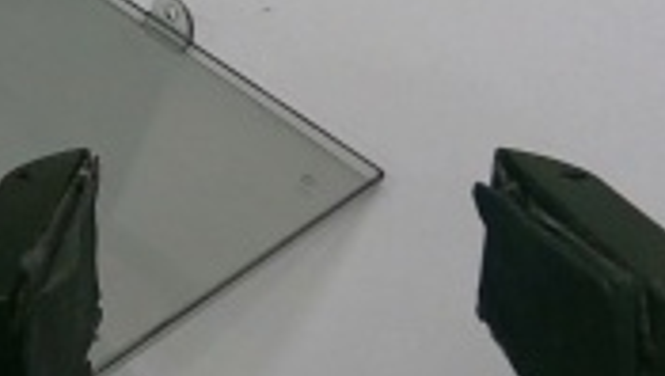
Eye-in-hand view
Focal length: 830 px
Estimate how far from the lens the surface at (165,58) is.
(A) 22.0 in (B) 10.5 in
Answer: (B)
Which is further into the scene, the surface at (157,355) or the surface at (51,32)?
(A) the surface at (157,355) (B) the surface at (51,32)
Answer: (B)
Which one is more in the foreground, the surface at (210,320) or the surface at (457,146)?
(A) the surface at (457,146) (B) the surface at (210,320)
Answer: (B)
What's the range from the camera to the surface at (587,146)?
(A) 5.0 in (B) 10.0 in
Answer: (B)
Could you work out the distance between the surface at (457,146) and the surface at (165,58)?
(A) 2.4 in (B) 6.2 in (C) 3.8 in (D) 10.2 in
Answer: (C)
